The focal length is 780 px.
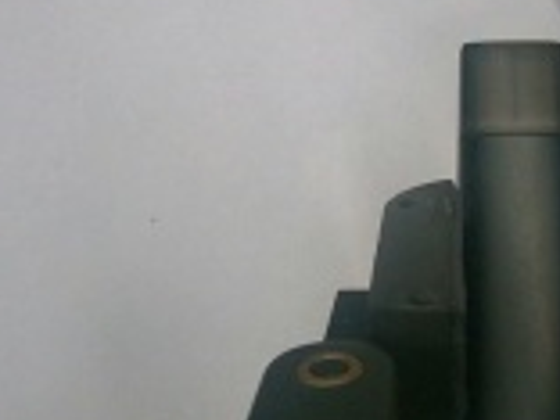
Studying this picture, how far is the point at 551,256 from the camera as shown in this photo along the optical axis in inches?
3.96

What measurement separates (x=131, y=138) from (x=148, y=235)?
2.7 cm

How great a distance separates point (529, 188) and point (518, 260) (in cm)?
1.3

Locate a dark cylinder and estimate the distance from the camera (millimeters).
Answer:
(518, 245), 103 millimeters

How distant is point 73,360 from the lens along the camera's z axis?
178 mm

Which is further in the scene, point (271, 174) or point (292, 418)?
point (271, 174)

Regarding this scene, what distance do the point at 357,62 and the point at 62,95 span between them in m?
0.073

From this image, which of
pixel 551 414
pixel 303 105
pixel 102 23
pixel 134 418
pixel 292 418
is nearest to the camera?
pixel 292 418

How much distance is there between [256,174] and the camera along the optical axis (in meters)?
0.188

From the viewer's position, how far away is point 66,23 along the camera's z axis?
223mm

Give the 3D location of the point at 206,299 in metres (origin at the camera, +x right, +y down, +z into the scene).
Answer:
(-0.015, 0.020, 0.177)

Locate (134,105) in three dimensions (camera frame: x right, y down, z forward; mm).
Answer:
(-34, -25, 206)

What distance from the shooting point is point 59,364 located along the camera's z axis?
0.587 ft

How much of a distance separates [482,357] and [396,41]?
0.379 ft

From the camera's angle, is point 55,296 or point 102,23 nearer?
point 55,296

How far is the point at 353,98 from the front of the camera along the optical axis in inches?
7.48

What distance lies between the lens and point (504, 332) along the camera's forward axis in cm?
9.6

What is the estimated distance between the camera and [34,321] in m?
0.185
